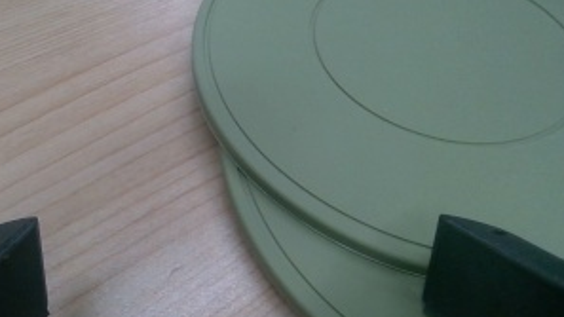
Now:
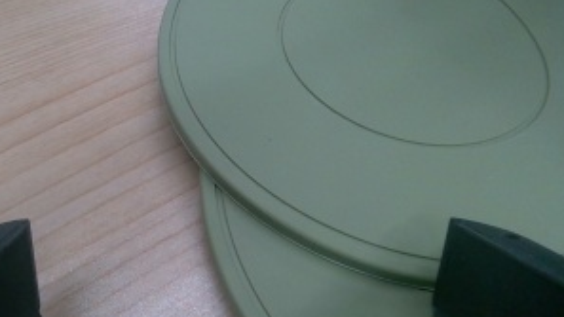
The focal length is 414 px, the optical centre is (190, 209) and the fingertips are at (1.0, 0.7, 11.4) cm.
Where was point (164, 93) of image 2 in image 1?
[194, 78]
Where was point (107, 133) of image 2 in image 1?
[130, 103]
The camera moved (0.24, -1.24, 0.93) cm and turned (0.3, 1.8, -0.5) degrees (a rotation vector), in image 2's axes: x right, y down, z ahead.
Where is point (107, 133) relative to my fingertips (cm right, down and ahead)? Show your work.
In image 1: (130, 103)
Lens distortion: small
Without the rotation = (130, 103) rotated by (-0.3, -1.8, 0.5) degrees = (118, 104)
Parallax in y = 104 - 133 = -29 px
Pixels from centre = 104 - 209 = -105 px
Depth = (focal length × move down - pixels from centre × move ahead) / parallax = (414 × (-1.24) - (-105) × 0.93) / (-29) = (-513.36 - (-97.65)) / (-29) = -415.71 / (-29) = 14.3 cm
Right of the camera = (x - centre x) × depth / focal length = (107 - 190) × 14.3 / 414 = -2.9 cm
Down from the camera = (y - centre y) × depth / focal length = (133 - 209) × 14.3 / 414 = -2.6 cm
From the fingertips = (right, down, depth) - fingertips = (-2.9, -2.6, 14.3) - (1.0, 0.7, 11.4) = (-3.9, -3.3, 2.9) cm
Between the fingers? no
